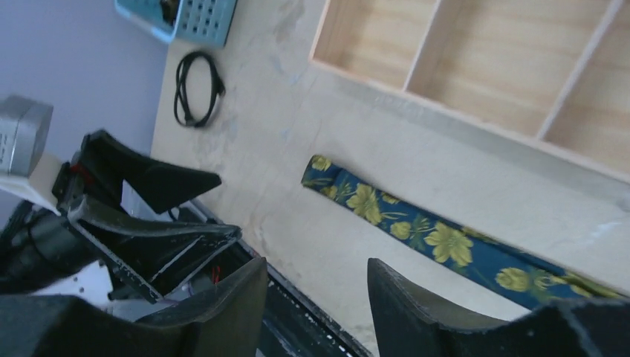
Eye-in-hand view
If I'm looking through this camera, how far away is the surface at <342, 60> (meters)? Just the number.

0.363

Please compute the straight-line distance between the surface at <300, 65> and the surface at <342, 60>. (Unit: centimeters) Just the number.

6.7

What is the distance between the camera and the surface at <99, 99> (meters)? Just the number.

0.575

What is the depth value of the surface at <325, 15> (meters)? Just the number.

0.318

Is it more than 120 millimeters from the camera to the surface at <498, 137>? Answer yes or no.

Yes

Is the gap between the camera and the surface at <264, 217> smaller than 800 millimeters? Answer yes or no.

Yes

